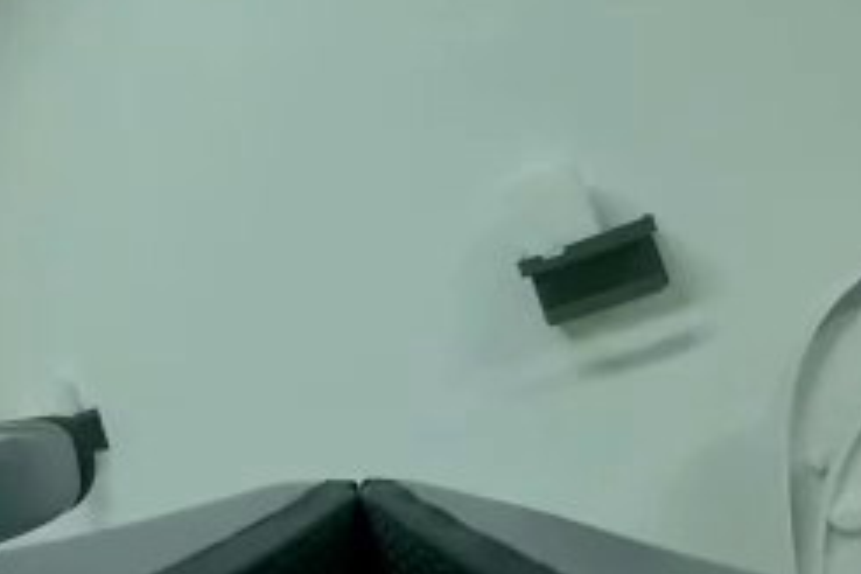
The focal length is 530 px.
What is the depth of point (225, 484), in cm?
94.9
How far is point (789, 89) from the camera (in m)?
0.570
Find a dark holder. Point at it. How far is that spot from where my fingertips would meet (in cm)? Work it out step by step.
Where the fingertips would meet: pixel (324, 479), depth ≈ 10.7 cm
Dark holder: pixel (607, 271), depth ≈ 66.3 cm
Ahead = object depth - fingertip depth = 66.3 - 10.7 = 55.6 cm
Right of the fingertips ≈ 33.9 cm
Down from the fingertips ≈ 0.1 cm
Total distance = √(ahead² + right² + down²) = √(55.6² + 33.9² + 0.1²) = 65.1 cm
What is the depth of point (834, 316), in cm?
42.3
